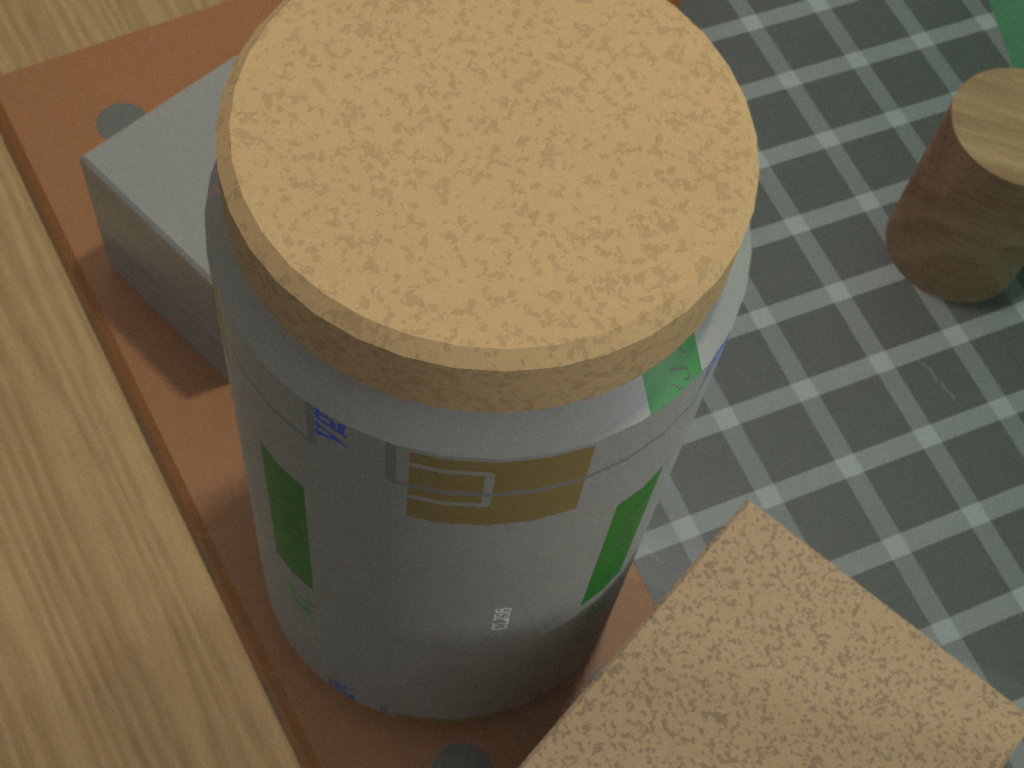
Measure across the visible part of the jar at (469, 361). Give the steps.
Actual size ≈ 7.2 cm
Endpoints: (226, 361), (717, 361)
Size in pixels = 717 - 226 = 491 px
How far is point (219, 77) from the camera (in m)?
0.328
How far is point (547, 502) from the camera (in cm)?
20.5
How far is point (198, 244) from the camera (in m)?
0.306
